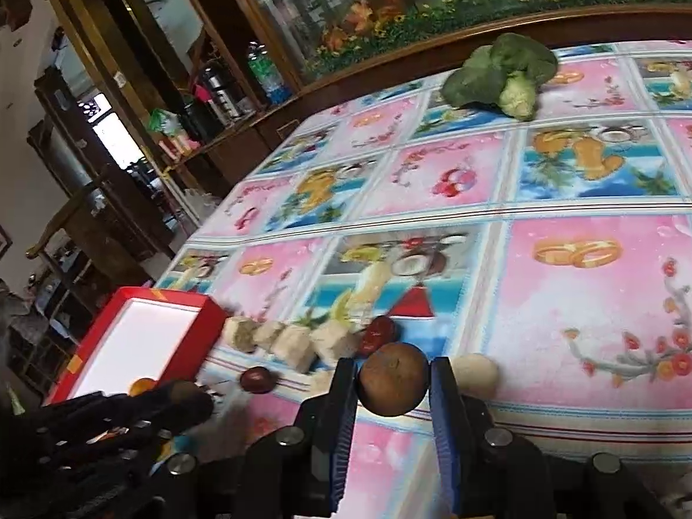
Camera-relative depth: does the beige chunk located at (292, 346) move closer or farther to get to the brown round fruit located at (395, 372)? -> closer
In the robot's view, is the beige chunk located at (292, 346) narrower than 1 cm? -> nope
